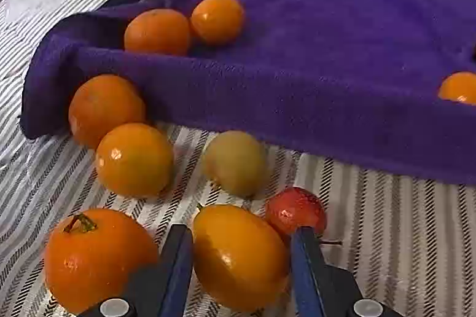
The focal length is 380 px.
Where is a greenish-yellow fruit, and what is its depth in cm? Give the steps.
Location: (234, 163)
Edges: (208, 144), (268, 183)
Size in pixels = √((268 - 208)² + (183 - 144)²) = 72 px
Real size ≈ 3.0 cm
Depth = focal length · real size / size in pixels = 380 · 3.0 / 72 = 15.8 cm
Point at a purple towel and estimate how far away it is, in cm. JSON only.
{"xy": [359, 11], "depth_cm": 24.8}
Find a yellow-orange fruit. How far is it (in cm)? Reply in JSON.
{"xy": [239, 255], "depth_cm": 10.4}
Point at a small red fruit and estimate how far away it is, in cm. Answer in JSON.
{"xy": [296, 211], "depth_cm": 13.3}
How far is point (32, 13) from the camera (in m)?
0.34
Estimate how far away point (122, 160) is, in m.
0.15
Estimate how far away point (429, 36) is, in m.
0.22
